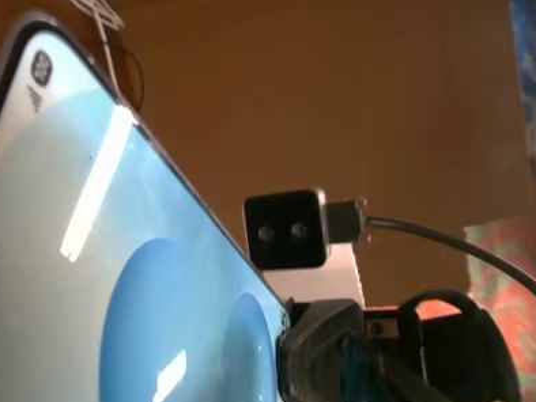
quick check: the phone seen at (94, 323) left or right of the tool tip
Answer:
left
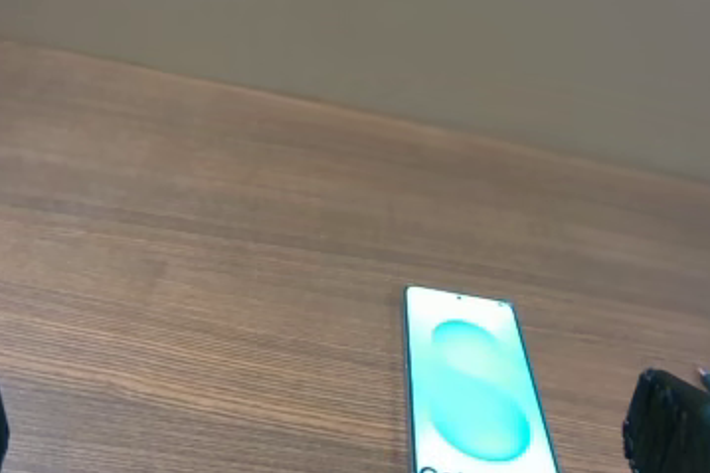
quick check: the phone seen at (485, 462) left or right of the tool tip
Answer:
right
